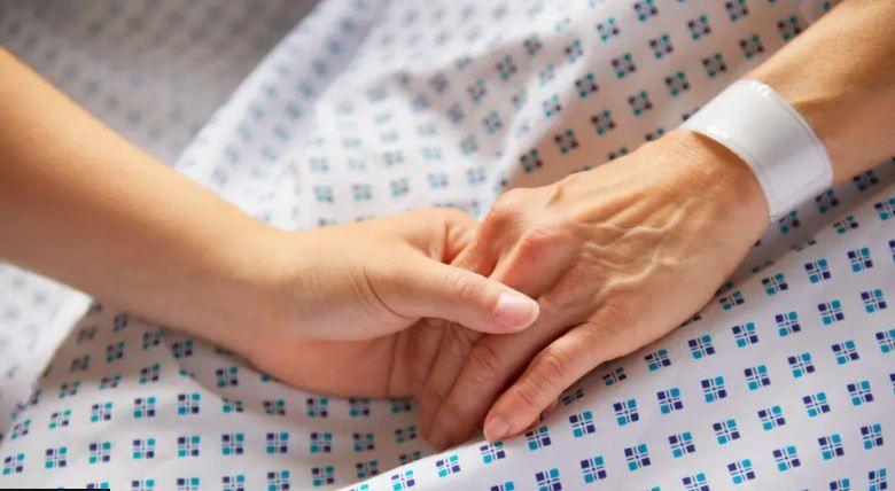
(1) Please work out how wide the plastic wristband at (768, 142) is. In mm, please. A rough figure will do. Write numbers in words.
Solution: twenty-nine millimetres
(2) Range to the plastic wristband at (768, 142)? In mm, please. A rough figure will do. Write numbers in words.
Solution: five hundred forty-nine millimetres
